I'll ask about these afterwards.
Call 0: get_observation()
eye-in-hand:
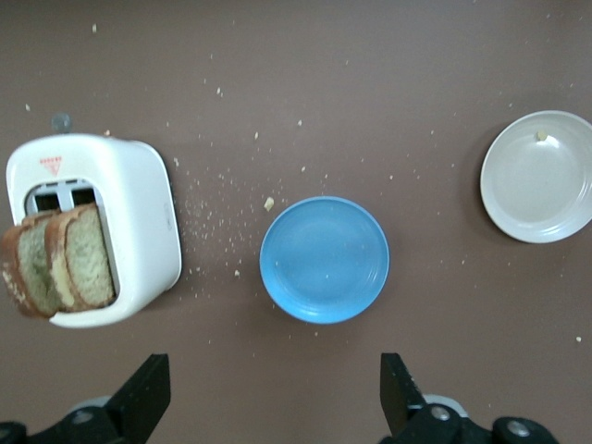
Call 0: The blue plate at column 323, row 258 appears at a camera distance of 56.7 cm.
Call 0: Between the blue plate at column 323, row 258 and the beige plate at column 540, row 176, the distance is 35.7 cm.
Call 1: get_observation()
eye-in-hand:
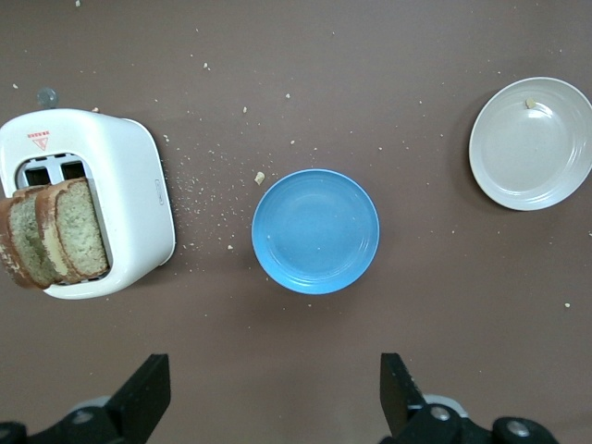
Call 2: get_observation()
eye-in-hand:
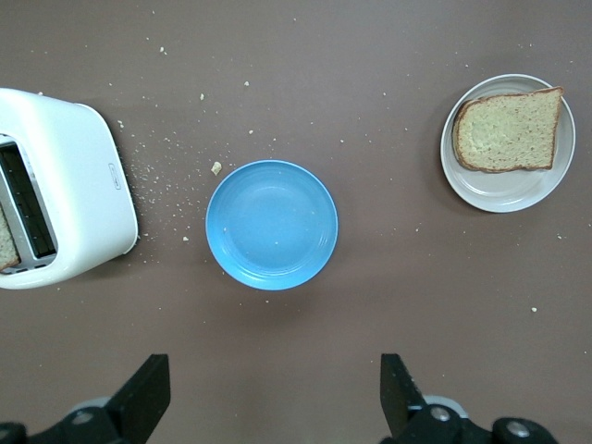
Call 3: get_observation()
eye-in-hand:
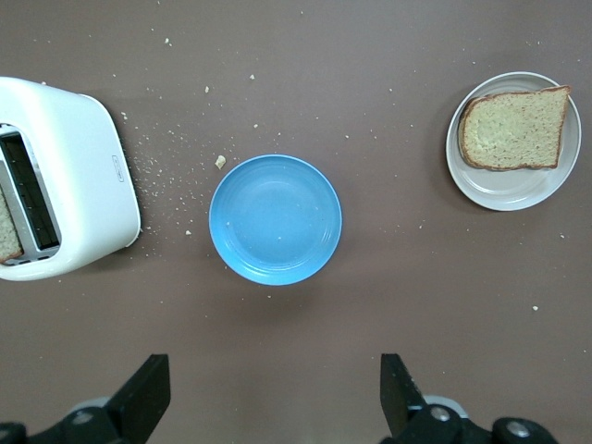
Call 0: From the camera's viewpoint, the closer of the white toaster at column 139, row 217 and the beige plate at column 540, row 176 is the white toaster.
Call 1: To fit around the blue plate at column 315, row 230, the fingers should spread 19.9 cm.
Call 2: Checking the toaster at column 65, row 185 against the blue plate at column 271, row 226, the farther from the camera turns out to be the blue plate.
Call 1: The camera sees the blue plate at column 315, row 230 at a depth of 57.5 cm.
